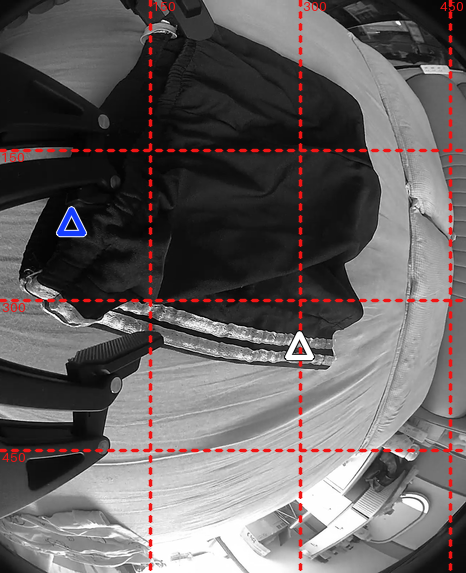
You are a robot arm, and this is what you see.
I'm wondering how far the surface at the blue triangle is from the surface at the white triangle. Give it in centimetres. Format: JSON {"answer_cm": 19.4}
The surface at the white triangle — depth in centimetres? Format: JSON {"answer_cm": 18.1}
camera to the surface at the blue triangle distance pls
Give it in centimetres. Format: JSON {"answer_cm": 9.5}
